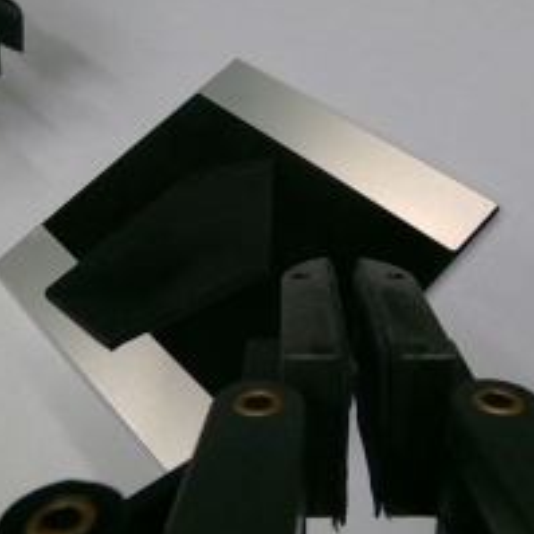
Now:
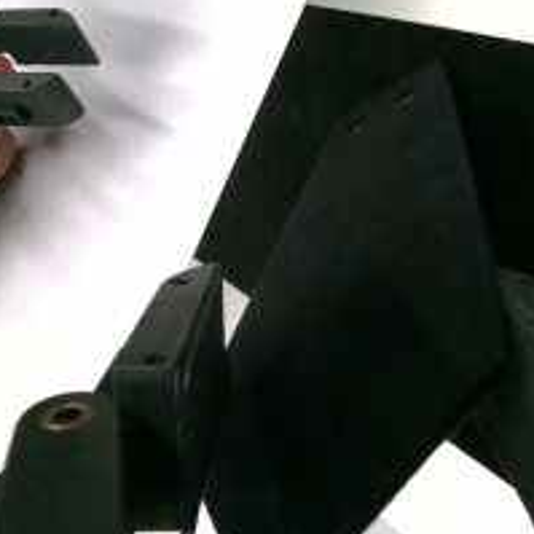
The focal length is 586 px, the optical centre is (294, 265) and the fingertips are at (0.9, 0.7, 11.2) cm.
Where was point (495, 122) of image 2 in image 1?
[291, 204]
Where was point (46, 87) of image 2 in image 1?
out of view
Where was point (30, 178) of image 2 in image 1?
out of view
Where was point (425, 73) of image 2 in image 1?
[261, 162]
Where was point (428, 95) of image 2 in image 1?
[258, 174]
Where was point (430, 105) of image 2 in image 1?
[258, 177]
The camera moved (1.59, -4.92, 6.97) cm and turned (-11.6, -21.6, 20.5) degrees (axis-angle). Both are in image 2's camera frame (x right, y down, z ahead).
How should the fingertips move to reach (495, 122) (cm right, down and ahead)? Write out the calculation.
Same point in image 1: (291, 204)
Lens distortion: small
Corrected for the turn = (291, 204) rotated by (11.6, 21.6, -20.5) degrees = (476, 36)
Shift in y = 36 − 122 = -86 px
Pixels from centre = 36 − 265 = -229 px
Depth = (focal length × move down − pixels from centre × move ahead) ÷ shift = (586 × (-4.92) − (-229) × 6.97) ÷ (-86) = (-2883.12 − (-1596.13)) ÷ (-86) = -1286.99 ÷ (-86) = 15.0 cm
Right of the camera = (x − centre x) × depth ÷ focal length = (495 − 294) × 15.0 ÷ 586 = 5.1 cm
Down from the camera = (y − centre y) × depth ÷ focal length = (122 − 265) × 15.0 ÷ 586 = -3.7 cm
Offset = (right, down, depth) − fingertips = (5.1, -3.7, 15.0) − (0.9, 0.7, 11.2) = (4.2, -4.4, 3.8) cm
Between the fingers? no
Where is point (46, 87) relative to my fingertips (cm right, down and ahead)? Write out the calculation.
Same point in image 1: out of view, so can't triangulate
Estimated depth ≈ 21.3 cm
Right of the camera = (x − centre x) × depth ÷ focal length = (46 − 294) × 21.3 ÷ 586 = -9.0 cm
Down from the camera = (y − centre y) × depth ÷ focal length = (87 − 265) × 21.3 ÷ 586 = -6.5 cm
Offset = (right, down, depth) − fingertips = (-9.0, -6.5, 21.3) − (0.9, 0.7, 11.2) = (-9.9, -7.2, 10.1) cm
Between the fingers? no
